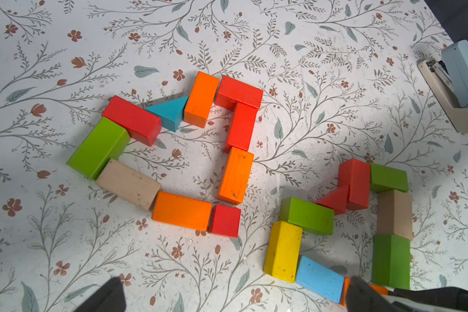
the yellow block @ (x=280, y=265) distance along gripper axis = 11.4 cm
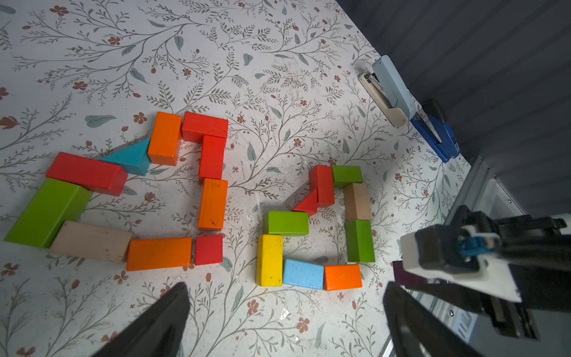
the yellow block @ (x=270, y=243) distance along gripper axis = 13.5 cm
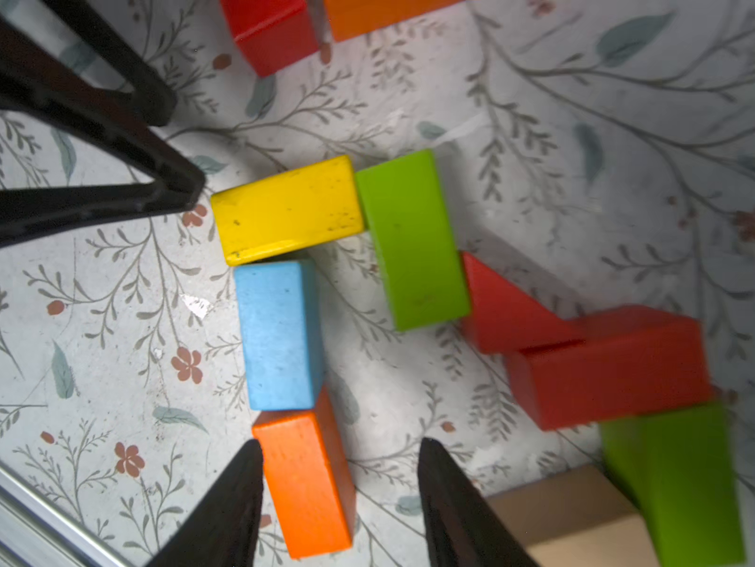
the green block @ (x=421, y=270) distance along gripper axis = 4.7 cm
